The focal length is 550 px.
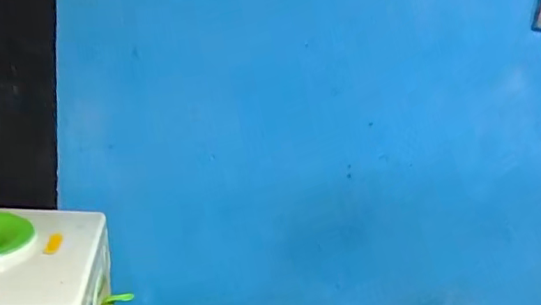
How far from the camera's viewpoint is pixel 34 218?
0.874 metres

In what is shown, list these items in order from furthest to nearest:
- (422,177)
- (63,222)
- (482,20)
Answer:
(422,177) > (482,20) > (63,222)

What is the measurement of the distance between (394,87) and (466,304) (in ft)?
1.766

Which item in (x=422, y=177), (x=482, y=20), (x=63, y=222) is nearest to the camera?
(x=63, y=222)

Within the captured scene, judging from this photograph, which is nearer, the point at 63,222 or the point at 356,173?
the point at 63,222

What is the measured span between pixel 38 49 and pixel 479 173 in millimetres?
872

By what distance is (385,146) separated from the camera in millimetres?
1046

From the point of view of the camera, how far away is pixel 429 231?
3.779 ft

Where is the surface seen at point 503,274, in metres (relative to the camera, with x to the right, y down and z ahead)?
(0.517, 0.272, 1.190)

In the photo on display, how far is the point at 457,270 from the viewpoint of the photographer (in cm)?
117.8

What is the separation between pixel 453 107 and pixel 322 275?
1.391 ft

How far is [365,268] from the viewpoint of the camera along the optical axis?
3.704 ft

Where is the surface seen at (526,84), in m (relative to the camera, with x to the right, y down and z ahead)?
(0.510, -0.136, 1.068)

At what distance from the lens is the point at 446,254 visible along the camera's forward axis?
1.170 m

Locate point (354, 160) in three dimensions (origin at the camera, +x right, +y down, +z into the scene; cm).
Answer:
(15.9, 1.6, 103.1)

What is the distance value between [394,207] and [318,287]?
0.738 feet

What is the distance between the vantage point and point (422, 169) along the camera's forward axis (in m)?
1.103

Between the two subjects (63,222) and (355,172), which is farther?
(355,172)

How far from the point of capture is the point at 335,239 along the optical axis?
1087 mm

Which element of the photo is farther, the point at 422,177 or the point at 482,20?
the point at 422,177

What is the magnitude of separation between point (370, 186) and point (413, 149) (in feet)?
0.368

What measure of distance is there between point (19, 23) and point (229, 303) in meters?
0.615

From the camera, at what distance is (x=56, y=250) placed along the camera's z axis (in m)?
0.775
